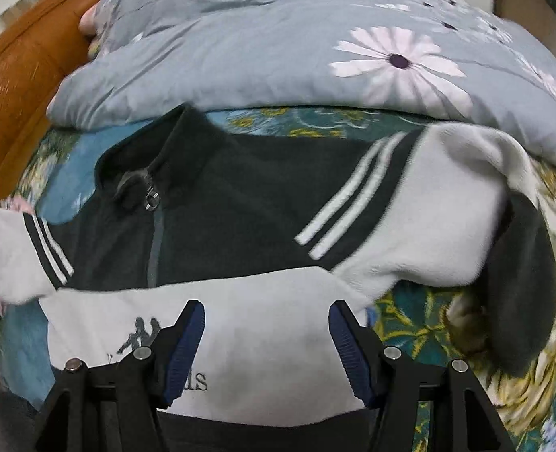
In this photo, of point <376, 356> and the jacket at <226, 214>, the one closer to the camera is point <376, 356>.
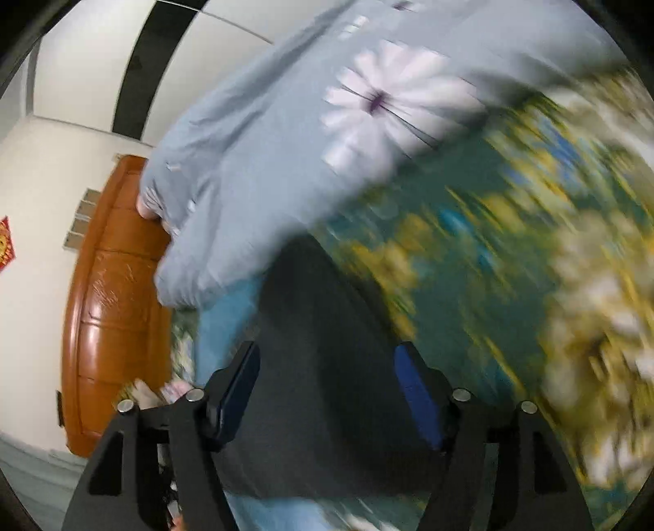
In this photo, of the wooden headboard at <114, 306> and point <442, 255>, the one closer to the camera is point <442, 255>.
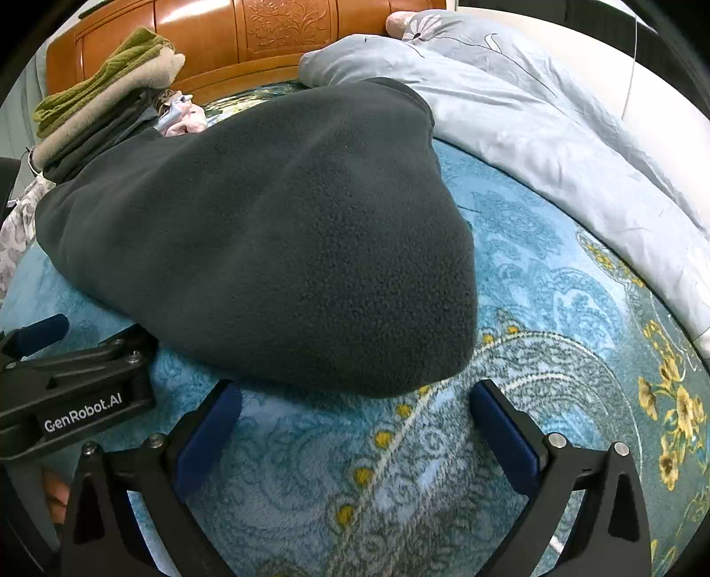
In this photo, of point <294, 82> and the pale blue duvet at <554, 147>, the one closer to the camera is the pale blue duvet at <554, 147>.
